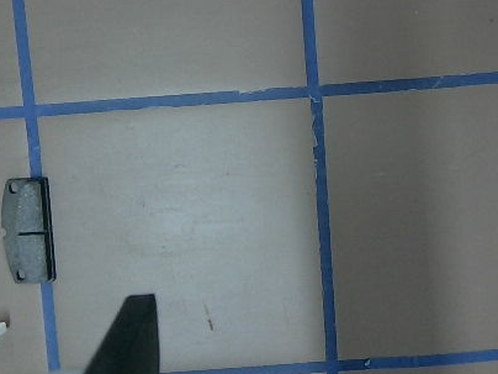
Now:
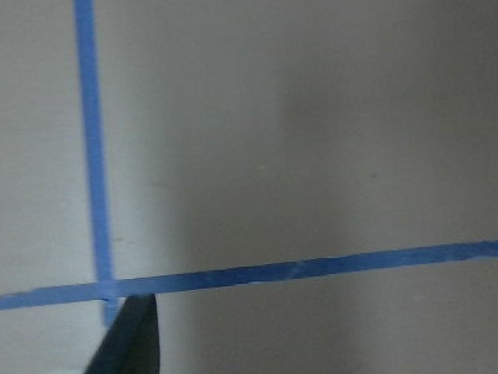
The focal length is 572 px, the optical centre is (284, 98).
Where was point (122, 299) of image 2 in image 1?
[325, 97]
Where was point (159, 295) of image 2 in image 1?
[349, 96]
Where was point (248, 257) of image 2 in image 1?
[407, 72]
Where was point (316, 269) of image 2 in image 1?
[452, 82]
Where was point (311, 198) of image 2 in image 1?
[450, 34]
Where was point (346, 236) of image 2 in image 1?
[473, 60]
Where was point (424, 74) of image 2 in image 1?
out of view
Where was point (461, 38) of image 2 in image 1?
out of view
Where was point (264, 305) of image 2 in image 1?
[416, 105]
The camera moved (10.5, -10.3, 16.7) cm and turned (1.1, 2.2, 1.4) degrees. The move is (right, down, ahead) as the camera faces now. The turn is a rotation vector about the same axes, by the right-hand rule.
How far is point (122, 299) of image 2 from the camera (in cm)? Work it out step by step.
Same point in image 1: (325, 97)
Lens distortion: small
With the camera's turn undone = (325, 97) rotated by (-1.1, -2.2, -1.4) degrees = (303, 107)
Disparity in y = 107 − 299 = -192 px
Pixels from centre = 107 − 98 = 9 px
Depth = (focal length × move down − pixels from centre × move ahead) ÷ disparity = (572 × (-10.3) − 9 × 16.7) ÷ (-192) = (-5891.6 − 150.3) ÷ (-192) = -6041.9 ÷ (-192) = 31.5 cm
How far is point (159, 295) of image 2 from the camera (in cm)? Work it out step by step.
Same point in image 1: (349, 96)
Lens distortion: small
With the camera's turn undone = (349, 96) rotated by (-1.1, -2.2, -1.4) degrees = (327, 106)
Disparity in y = 106 − 295 = -189 px
Pixels from centre = 106 − 98 = 8 px
Depth = (focal length × move down − pixels from centre × move ahead) ÷ disparity = (572 × (-10.3) − 8 × 16.7) ÷ (-189) = (-5891.6 − 133.6) ÷ (-189) = -6025.2 ÷ (-189) = 31.9 cm
